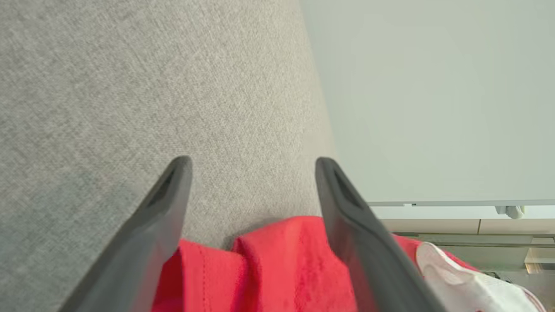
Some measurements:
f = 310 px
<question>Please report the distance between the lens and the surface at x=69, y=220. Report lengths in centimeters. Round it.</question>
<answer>10cm</answer>
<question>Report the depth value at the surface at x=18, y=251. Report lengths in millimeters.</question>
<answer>88mm</answer>
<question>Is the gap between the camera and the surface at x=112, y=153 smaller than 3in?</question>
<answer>No</answer>
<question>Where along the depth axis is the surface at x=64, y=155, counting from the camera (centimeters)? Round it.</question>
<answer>10cm</answer>
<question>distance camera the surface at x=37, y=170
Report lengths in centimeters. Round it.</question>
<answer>9cm</answer>
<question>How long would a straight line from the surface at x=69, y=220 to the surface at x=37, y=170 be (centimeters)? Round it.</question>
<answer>2cm</answer>
